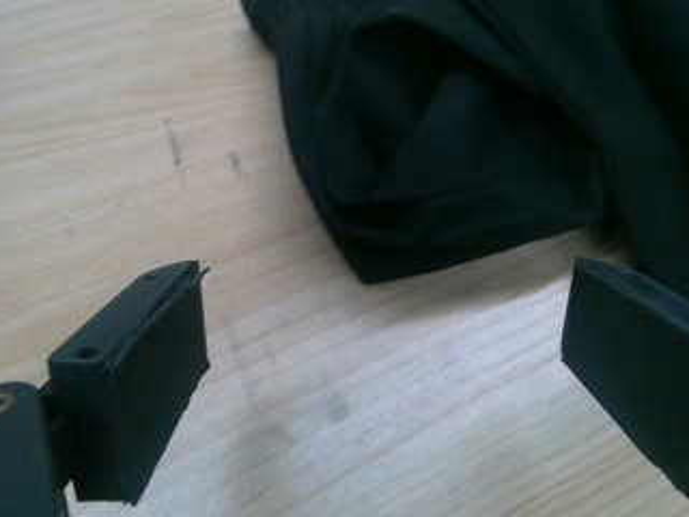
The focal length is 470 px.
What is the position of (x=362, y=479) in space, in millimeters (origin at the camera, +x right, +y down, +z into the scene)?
(5, 58, 122)

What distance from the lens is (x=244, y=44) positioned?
227 mm

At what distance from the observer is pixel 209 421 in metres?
0.13

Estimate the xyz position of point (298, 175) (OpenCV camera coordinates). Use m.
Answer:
(-0.018, -0.032, 0.178)

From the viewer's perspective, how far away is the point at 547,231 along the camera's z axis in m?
0.14

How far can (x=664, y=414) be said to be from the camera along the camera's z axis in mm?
74

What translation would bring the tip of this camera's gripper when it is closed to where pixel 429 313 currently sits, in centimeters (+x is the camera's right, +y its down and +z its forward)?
(1.9, 1.0, 3.3)

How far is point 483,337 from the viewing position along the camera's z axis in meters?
0.14

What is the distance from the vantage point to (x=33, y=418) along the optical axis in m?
0.06

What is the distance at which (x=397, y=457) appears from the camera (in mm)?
124

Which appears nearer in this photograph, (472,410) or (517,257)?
(472,410)

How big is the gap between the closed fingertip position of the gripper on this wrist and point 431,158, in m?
0.04

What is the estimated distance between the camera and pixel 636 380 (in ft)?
0.26

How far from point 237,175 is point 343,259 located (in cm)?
5.6

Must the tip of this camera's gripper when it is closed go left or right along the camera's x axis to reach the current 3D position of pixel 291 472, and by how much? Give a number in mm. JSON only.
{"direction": "left", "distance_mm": 21}

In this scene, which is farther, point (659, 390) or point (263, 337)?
point (263, 337)

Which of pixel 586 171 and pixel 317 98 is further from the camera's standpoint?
pixel 317 98

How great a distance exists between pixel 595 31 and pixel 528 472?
13.4 centimetres

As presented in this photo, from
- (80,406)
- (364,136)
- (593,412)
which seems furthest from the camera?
(364,136)

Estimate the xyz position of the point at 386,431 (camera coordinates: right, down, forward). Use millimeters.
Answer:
(11, 47, 128)

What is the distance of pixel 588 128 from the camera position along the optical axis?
0.14 metres

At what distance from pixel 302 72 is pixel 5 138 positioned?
127 mm

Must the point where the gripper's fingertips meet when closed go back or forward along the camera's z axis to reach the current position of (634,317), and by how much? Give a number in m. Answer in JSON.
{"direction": "back", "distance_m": 0.034}

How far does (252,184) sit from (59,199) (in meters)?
0.07

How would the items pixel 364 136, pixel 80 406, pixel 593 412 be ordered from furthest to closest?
pixel 364 136
pixel 593 412
pixel 80 406

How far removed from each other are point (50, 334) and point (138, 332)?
3.70 inches

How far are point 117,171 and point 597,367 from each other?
0.568ft
